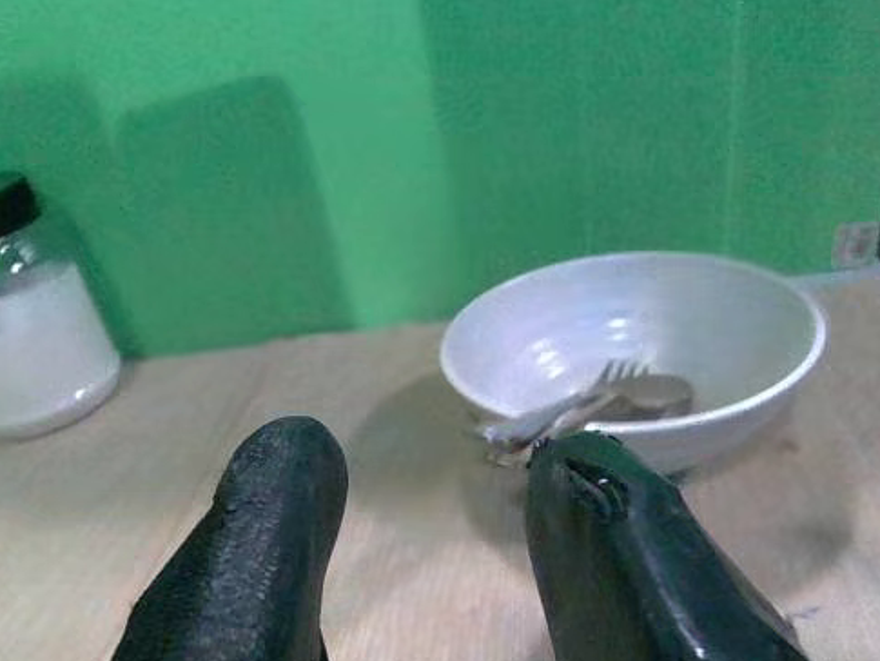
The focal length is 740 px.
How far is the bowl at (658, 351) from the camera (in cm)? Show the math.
Real size ≈ 14.2 cm
Edge pixels: (483, 294), (792, 396)
Apparent size = √((792 - 483)² + (396 - 294)²) = 325 px
Distance = focal length × real size / apparent size = 740 × 14.2 / 325 = 32.3 cm
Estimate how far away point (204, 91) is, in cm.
42.4
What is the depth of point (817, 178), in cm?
39.0
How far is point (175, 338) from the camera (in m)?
0.516
